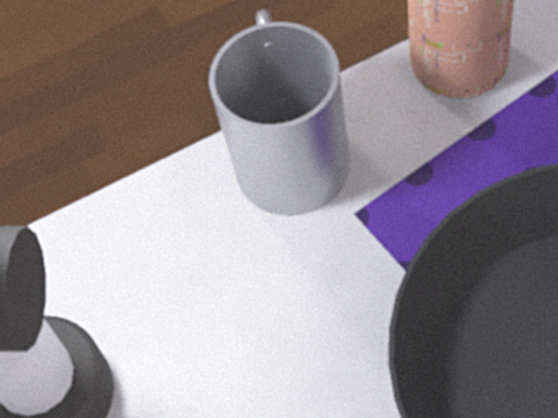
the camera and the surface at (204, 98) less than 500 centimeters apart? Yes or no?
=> yes
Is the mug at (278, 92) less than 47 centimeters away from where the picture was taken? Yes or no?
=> no
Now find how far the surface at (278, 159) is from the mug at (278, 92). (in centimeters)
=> 8.1
